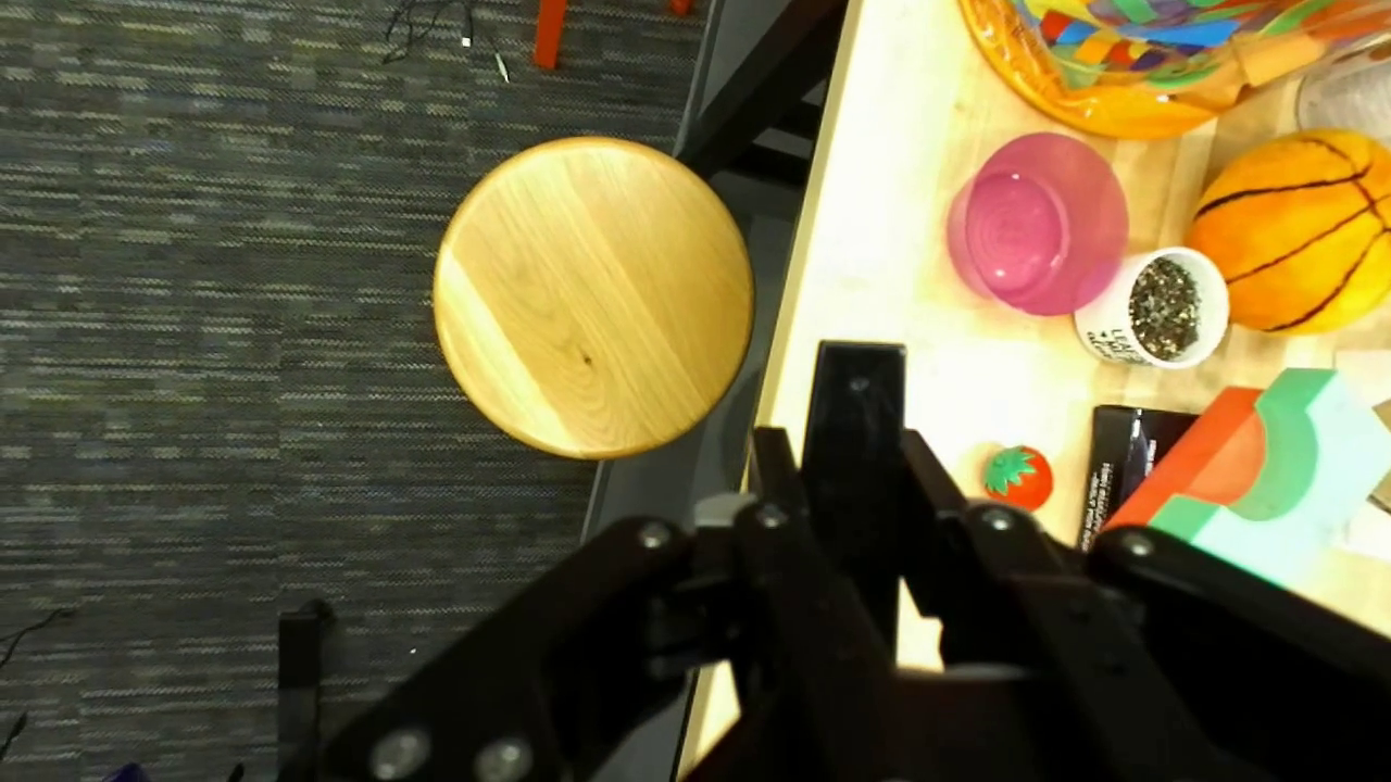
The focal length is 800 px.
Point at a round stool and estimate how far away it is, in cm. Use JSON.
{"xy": [591, 299], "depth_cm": 83.6}
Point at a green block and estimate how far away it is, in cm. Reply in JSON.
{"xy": [1300, 468], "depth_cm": 50.2}
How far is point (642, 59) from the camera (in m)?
1.552
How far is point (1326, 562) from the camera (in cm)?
64.6
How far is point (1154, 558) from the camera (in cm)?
11.4
